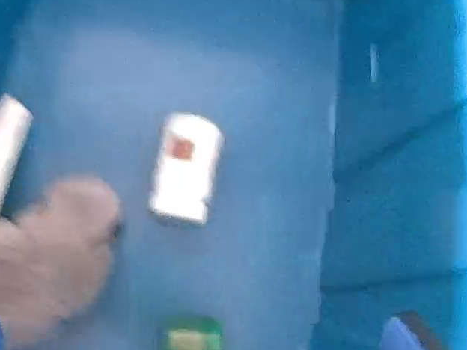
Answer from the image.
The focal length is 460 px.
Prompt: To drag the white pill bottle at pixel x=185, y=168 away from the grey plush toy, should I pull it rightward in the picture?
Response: Yes.

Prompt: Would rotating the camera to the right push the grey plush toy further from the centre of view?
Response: Yes.

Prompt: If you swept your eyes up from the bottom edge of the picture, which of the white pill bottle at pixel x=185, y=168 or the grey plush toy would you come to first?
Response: The grey plush toy.

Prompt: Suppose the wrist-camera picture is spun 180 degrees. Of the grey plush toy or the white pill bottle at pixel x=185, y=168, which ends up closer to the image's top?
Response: The grey plush toy.

